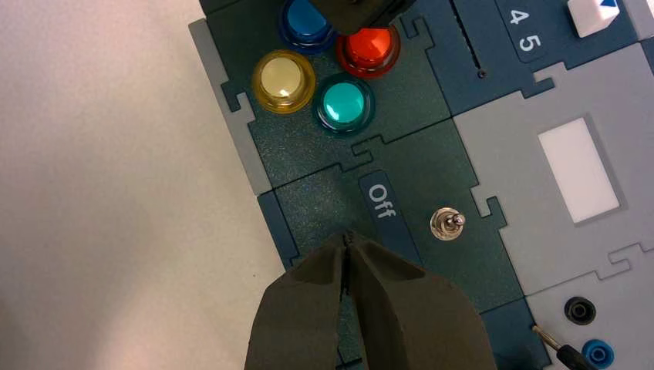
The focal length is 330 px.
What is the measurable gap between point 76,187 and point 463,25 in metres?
0.303

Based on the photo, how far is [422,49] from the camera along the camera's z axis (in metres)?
0.166

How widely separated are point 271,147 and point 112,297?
0.675 feet

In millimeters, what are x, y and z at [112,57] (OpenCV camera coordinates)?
(-173, -105, 266)

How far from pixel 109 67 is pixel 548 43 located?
1.008 feet

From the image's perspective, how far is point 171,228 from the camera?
26.2cm

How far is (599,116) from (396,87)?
0.102 metres

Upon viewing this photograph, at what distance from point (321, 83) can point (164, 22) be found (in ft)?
0.587

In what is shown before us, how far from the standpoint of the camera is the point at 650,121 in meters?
0.161

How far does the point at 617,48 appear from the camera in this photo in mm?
162

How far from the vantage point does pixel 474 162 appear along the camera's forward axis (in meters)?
0.165

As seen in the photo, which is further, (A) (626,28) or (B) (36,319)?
(B) (36,319)

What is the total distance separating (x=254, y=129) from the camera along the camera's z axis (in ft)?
0.562

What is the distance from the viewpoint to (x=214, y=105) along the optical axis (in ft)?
0.855

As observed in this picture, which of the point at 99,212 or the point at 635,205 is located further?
the point at 99,212

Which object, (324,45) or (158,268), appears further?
(158,268)

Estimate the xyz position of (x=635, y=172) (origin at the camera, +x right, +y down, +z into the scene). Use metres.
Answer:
(0.155, -0.007, 0.162)

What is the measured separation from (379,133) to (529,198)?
0.082 m

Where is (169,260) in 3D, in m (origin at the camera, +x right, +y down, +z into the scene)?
(-0.125, 0.060, 0.262)

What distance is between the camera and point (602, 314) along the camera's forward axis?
0.533 feet

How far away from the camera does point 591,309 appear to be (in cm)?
16.1
